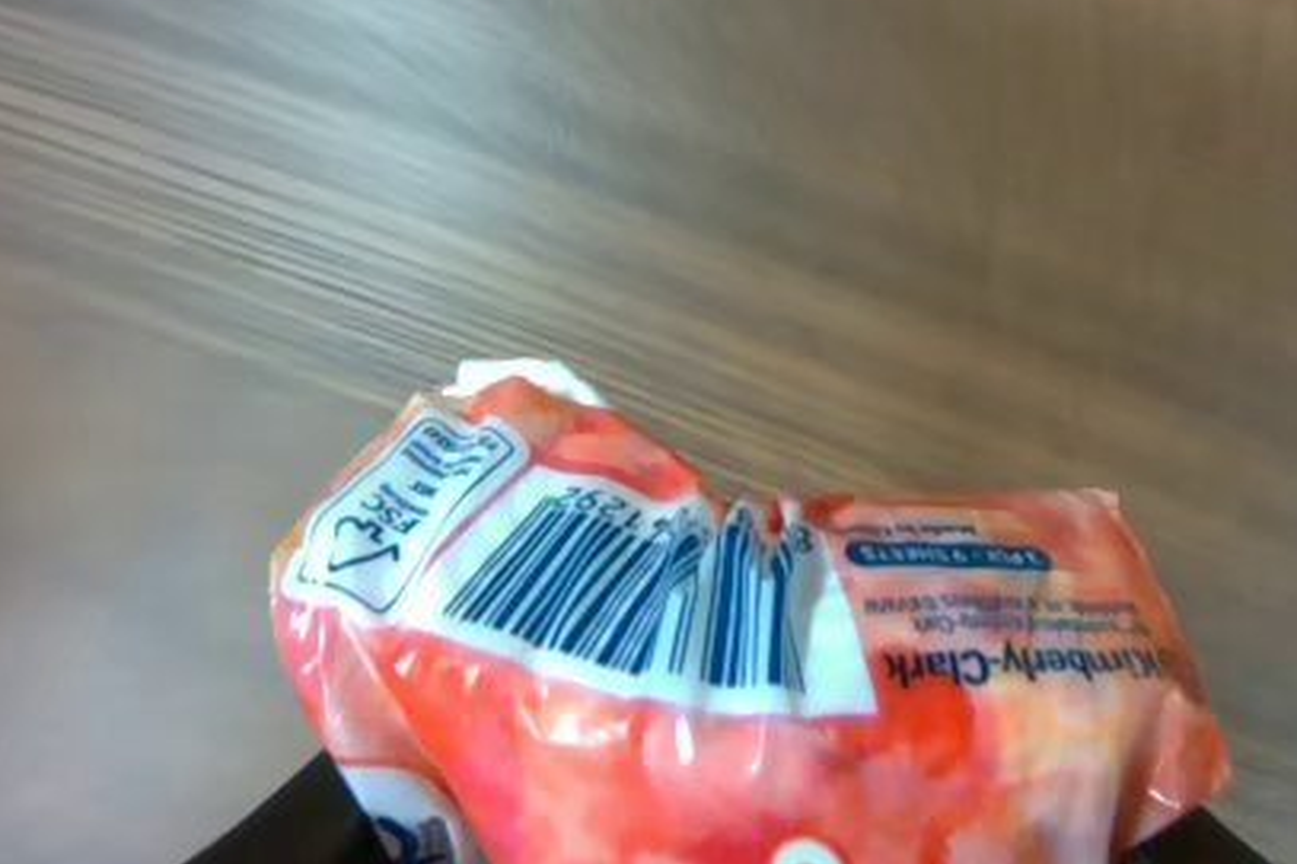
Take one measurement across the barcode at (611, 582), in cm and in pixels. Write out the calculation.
Real span ≈ 2.0 cm
Opposite edges: (478, 567), (791, 604)
Apparent span = sqrt((791 - 478)^2 + (604 - 567)^2) = 315 px
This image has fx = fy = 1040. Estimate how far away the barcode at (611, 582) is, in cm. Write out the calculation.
Depth = focal length * real span / apparent span = 1040 * 2.0 / 315 = 6.6 cm
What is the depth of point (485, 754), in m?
0.060
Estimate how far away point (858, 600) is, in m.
0.064
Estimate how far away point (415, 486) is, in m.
0.071
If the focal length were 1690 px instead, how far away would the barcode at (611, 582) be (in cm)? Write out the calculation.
Depth = focal length * real span / apparent span = 1690 * 2.0 / 315 = 10.7 cm
